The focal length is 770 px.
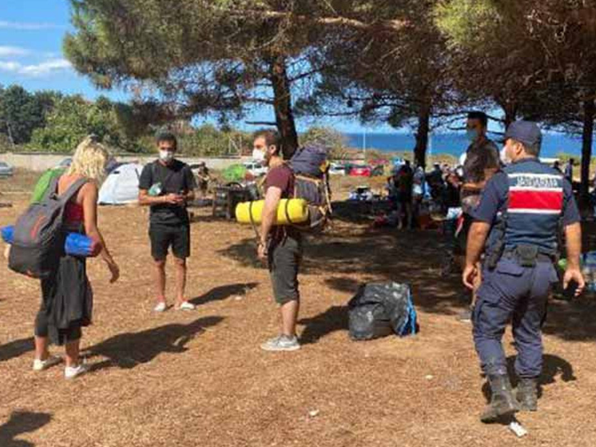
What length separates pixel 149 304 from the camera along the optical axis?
25.5 feet

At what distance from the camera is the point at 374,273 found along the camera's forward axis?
9.87 metres

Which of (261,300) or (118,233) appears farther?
(118,233)

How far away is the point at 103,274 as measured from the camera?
9.83 m

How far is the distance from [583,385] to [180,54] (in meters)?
6.45

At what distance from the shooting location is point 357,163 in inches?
2136

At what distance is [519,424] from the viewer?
4.24m

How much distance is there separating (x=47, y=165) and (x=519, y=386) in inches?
1773

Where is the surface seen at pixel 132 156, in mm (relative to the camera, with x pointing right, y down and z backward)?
(-9850, -4012, -45836)

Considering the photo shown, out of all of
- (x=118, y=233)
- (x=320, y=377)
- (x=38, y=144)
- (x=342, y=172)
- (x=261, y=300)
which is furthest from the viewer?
(x=38, y=144)

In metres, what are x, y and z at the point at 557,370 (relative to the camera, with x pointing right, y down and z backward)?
(1.83, 1.04, -5.39)

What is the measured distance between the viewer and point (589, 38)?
8.60 meters

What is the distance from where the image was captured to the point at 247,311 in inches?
291

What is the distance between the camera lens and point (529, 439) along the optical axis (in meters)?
4.12

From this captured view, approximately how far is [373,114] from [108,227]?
772 centimetres

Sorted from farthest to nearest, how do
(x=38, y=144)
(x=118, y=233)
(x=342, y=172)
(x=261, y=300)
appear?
(x=38, y=144), (x=342, y=172), (x=118, y=233), (x=261, y=300)

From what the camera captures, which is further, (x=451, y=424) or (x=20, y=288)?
(x=20, y=288)

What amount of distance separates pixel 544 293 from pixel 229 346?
2724mm

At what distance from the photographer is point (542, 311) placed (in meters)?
4.34

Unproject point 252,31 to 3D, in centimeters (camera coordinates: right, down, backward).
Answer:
(-53, -227, -906)

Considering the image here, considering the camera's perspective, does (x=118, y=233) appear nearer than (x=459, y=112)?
Yes

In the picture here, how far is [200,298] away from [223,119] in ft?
26.5

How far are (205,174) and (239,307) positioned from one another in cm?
1686
